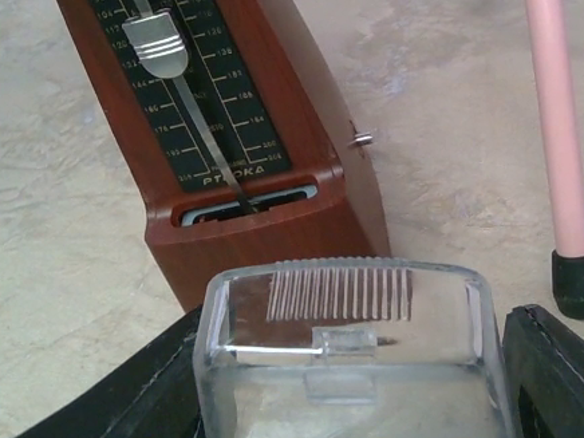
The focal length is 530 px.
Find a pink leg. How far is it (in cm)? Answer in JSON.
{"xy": [577, 284], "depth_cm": 19.8}
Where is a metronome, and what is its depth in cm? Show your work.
Location: (241, 145)
Edge pixels: (91, 84), (295, 6)
Size in pixels = √((295 - 91)² + (84 - 6)²) = 218 px
True size ≈ 7.5 cm
Distance from the camera = focal length × true size / size in pixels = 530 × 7.5 / 218 = 18.2 cm
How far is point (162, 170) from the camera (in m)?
0.190
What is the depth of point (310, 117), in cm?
18.3
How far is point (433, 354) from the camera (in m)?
0.072
